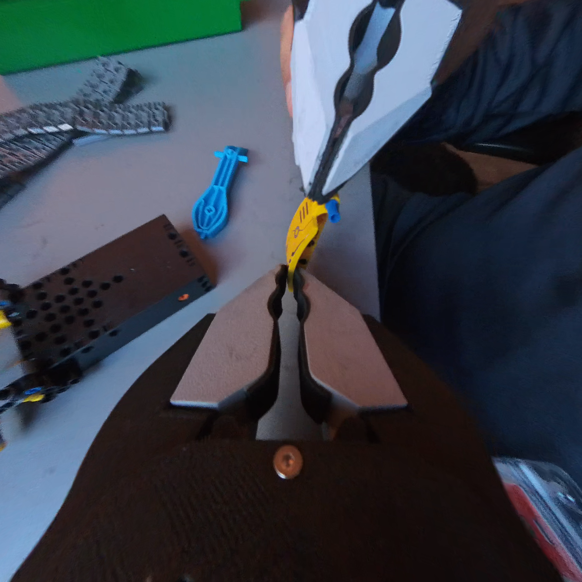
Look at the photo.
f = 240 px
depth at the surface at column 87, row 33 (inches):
9.8
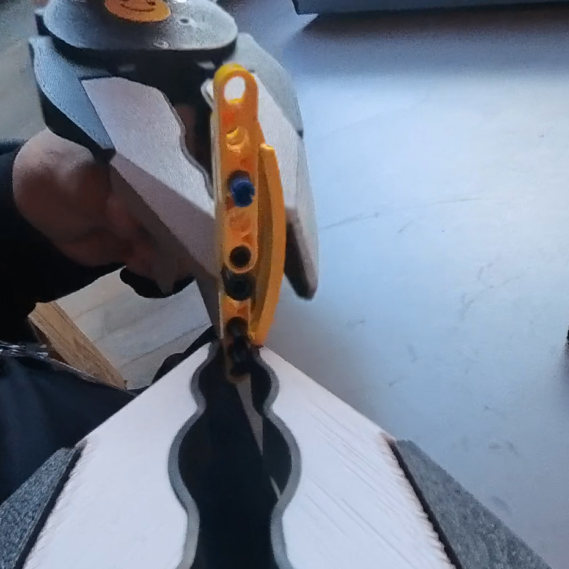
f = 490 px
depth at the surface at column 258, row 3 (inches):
23.8
